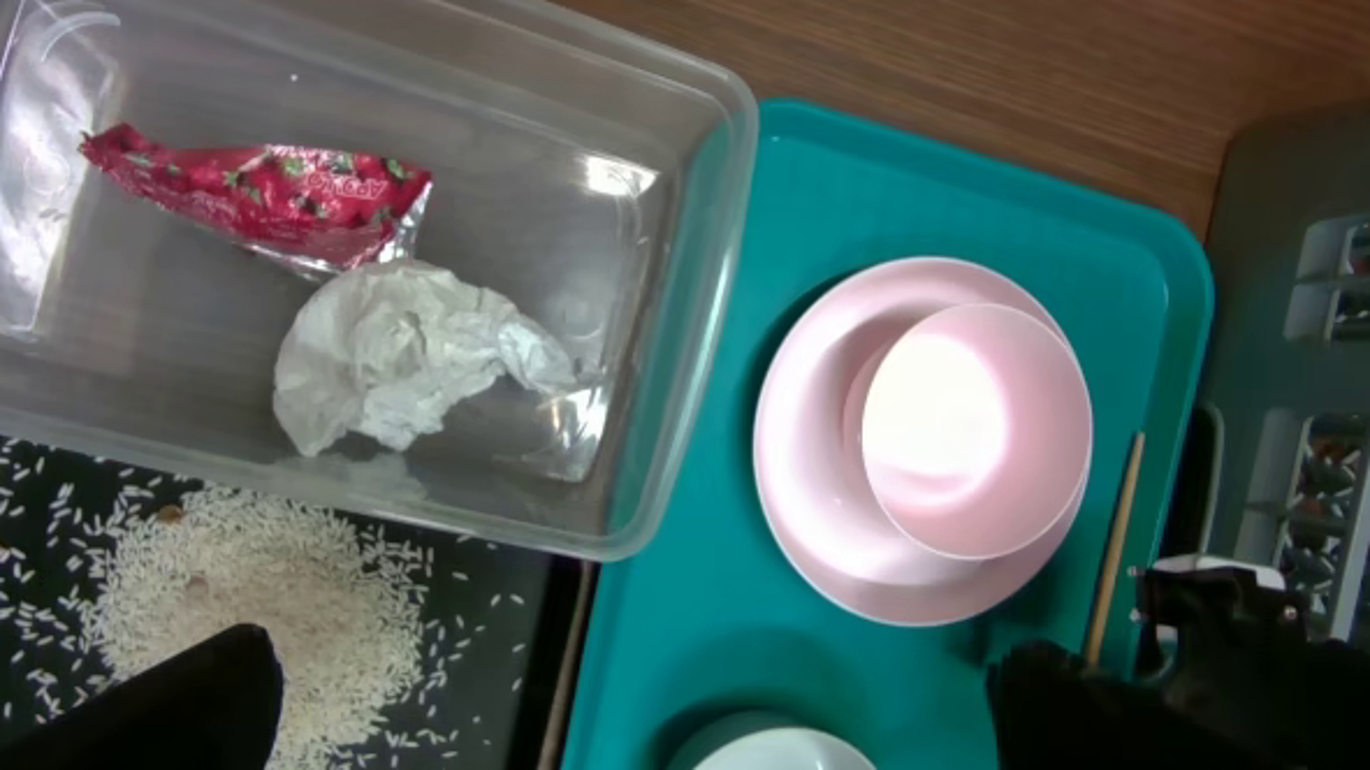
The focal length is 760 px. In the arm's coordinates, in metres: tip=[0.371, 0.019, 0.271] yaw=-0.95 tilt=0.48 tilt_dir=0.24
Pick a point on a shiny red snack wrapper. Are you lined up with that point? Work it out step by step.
Shiny red snack wrapper: pixel (318, 205)
Where the gripper would land: (534, 459)
Error right in the image ≈ -0.095 m
Error up in the image ≈ 0.113 m
Image right, in the arm's axes = (cos(yaw), sin(yaw)) = (cos(-0.95), sin(-0.95)) = (0.582, -0.813)
Image up, in the arm's axes = (-sin(yaw), cos(yaw)) = (0.813, 0.582)
Move = error right * image right + error up * image up = -0.095 * (0.582, -0.813) + 0.113 * (0.813, 0.582) = (0.037, 0.143) m
Target = tip + move = (0.371, 0.019) + (0.037, 0.143) = (0.408, 0.162) m
Distance to move = sqrt(0.037^2 + 0.143^2) = 0.148 m
Lined up (within 0.02 m)? 0.148 >= 0.02, so no
